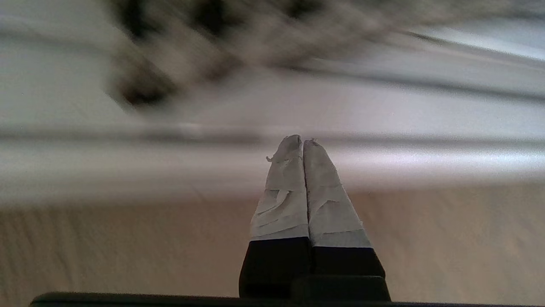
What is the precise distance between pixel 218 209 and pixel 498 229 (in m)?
0.453

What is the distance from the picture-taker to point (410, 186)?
1.135 ft

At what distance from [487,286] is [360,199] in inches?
12.98

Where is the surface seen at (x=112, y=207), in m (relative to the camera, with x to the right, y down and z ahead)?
(-0.128, 0.040, 0.219)

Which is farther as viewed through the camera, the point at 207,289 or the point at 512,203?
the point at 512,203

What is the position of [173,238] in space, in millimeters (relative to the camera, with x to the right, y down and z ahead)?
(-88, 70, 241)

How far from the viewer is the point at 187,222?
244 millimetres

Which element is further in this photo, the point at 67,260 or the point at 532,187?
the point at 532,187

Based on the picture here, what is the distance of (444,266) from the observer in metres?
0.400

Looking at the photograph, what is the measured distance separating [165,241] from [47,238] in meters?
0.084

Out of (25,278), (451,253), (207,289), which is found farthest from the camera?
(451,253)

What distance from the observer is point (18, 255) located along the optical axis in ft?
0.657

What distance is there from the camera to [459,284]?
421 millimetres

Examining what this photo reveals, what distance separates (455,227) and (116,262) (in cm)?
42.8

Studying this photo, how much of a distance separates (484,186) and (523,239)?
16.3 cm

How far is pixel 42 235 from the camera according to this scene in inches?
8.02

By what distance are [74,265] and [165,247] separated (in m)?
0.067

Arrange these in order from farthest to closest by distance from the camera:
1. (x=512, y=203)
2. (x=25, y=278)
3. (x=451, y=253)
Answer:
(x=512, y=203) > (x=451, y=253) > (x=25, y=278)

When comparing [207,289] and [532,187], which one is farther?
[532,187]

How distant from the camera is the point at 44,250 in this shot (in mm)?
206

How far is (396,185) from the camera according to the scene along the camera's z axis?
335 mm

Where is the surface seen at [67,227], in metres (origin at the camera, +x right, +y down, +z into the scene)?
(-0.157, 0.053, 0.209)

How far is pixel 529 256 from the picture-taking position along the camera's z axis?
1.598ft
